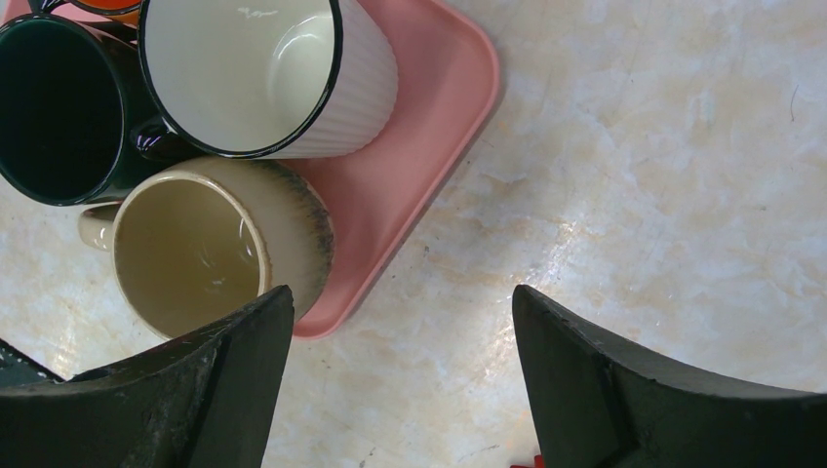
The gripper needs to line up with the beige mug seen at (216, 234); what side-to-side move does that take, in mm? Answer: 107mm to the left or so.
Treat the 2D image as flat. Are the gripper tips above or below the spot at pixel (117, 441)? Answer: In the 2D image, the gripper tips are above the spot at pixel (117, 441).
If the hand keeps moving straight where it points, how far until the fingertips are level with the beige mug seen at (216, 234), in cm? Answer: Looks like 7.4cm.
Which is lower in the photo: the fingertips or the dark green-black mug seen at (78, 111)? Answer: The fingertips are lower in the photo.
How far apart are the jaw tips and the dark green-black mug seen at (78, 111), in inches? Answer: It measures 8.8in.
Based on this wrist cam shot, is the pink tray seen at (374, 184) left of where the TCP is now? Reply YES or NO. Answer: YES.
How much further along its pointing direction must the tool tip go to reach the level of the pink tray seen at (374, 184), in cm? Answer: About 11.2cm.
